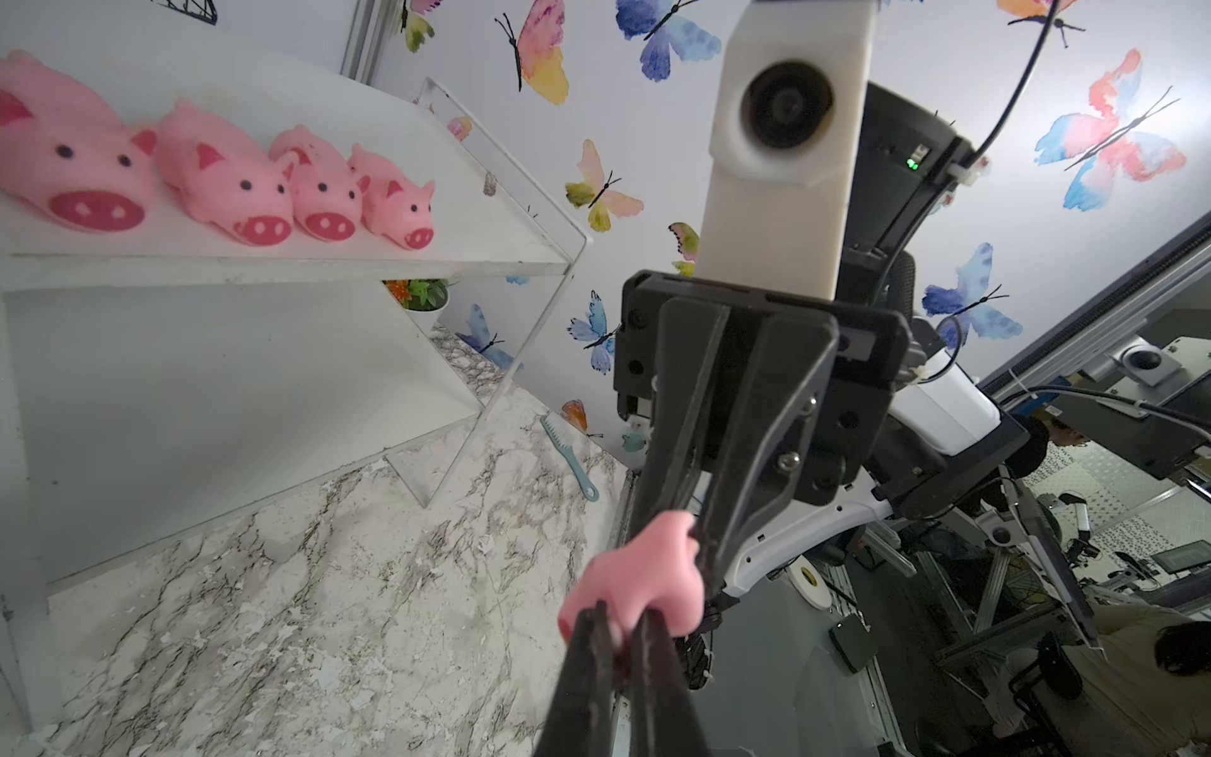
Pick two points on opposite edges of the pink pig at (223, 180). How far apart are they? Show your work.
Physical span ≈ 3.5 cm
Opposite edges: (203, 222), (246, 134)
Span in the image = √((246 − 203)² + (222 − 134)²) = 98 px
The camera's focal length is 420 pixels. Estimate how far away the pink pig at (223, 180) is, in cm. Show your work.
Depth = focal length × physical span ÷ span in the image = 420 × 3.5 ÷ 98 = 15.0 cm
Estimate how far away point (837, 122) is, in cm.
9.1
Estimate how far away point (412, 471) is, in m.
0.526
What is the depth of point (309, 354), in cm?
34.9
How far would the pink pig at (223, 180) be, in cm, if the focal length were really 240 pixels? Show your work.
Depth = focal length × physical span ÷ span in the image = 240 × 3.5 ÷ 98 = 8.6 cm
